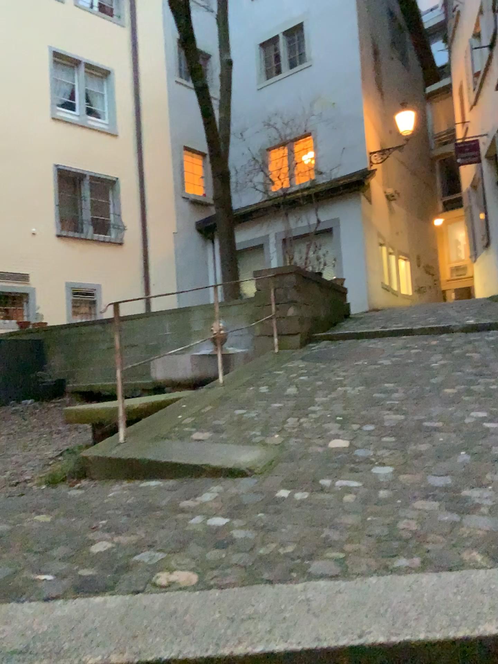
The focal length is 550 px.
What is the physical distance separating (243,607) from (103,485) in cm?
137

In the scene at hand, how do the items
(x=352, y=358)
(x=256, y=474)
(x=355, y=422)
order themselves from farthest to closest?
(x=352, y=358) → (x=355, y=422) → (x=256, y=474)

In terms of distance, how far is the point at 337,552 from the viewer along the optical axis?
5.68 feet

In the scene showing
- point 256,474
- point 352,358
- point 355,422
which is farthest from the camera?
point 352,358

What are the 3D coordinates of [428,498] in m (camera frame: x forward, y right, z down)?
(2.09, 0.68, 0.66)

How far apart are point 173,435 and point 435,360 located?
2156mm

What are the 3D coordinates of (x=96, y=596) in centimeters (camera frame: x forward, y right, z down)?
(155, -43, 77)

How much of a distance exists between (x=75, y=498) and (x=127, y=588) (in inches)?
38.8

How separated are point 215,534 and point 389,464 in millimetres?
912

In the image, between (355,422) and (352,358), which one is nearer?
(355,422)

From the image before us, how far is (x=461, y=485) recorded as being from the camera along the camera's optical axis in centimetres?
215

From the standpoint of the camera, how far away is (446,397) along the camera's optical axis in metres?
3.31

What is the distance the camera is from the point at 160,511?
7.25 feet

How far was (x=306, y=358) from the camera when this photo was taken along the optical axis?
190 inches

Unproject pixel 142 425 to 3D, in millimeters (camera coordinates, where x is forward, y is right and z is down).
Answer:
(3463, -663, 634)

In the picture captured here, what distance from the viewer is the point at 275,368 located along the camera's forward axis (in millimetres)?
4609

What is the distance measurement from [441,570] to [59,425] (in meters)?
3.77

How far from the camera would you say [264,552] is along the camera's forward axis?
5.80 ft

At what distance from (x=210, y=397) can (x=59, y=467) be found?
1238 mm

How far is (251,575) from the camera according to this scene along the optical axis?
63.5 inches

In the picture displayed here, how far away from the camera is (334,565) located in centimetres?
165
